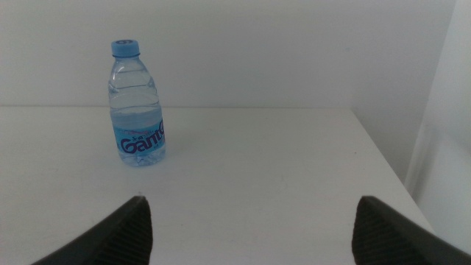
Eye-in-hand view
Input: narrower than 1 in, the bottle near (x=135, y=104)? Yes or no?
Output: No
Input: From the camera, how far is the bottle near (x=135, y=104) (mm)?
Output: Looks like 421 mm.
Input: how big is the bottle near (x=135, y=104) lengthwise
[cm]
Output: Approximately 16.4 cm.
